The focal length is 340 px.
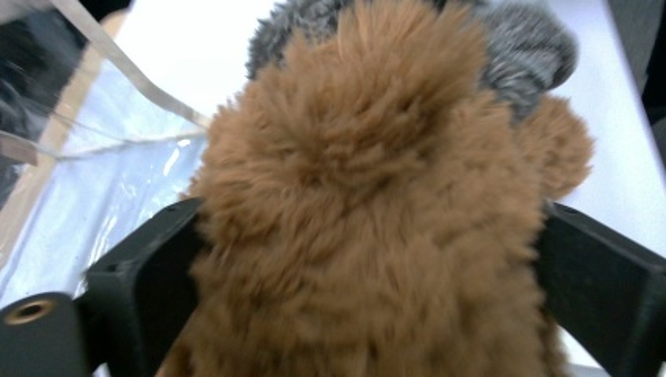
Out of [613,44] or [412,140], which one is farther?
[613,44]

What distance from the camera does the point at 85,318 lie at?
0.055 m

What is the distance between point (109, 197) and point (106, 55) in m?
0.157

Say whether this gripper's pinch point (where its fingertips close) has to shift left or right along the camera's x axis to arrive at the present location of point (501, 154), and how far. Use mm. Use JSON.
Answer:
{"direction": "right", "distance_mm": 33}

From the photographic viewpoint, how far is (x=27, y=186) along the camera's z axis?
1.105 ft

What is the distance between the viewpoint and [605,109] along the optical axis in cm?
20.3

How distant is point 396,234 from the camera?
2.97 inches

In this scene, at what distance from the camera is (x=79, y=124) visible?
360 mm

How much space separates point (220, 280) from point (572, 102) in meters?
0.232

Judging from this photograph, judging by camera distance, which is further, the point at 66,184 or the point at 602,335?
the point at 66,184

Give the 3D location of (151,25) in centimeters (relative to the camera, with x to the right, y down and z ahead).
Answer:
(-22.0, -19.7, 40.9)

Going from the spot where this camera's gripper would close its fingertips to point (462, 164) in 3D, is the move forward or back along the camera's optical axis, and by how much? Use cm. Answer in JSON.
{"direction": "back", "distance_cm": 3.0}

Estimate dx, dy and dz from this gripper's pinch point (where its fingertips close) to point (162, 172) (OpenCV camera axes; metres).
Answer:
(-0.159, -0.022, 0.185)

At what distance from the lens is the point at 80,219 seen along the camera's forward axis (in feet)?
1.008

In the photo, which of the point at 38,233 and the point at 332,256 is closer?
the point at 332,256

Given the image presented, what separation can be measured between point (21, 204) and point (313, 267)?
0.398 metres

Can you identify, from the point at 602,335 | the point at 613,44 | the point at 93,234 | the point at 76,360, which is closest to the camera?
the point at 76,360

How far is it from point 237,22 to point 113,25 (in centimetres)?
21.0

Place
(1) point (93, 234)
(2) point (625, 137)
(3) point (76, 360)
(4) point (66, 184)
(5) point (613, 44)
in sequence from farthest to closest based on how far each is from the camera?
(4) point (66, 184) > (1) point (93, 234) > (5) point (613, 44) > (2) point (625, 137) > (3) point (76, 360)

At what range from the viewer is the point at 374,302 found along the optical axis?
0.071m

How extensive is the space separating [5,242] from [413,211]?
41.9 cm

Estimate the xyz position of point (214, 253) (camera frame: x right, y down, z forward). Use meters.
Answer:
(-0.028, 0.015, 0.079)

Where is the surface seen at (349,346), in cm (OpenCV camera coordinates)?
(0.3, 3.3, 7.0)

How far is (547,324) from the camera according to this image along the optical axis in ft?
0.260

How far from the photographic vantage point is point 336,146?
78 mm

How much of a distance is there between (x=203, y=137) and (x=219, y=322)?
0.253 metres

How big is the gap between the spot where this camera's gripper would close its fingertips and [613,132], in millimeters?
178
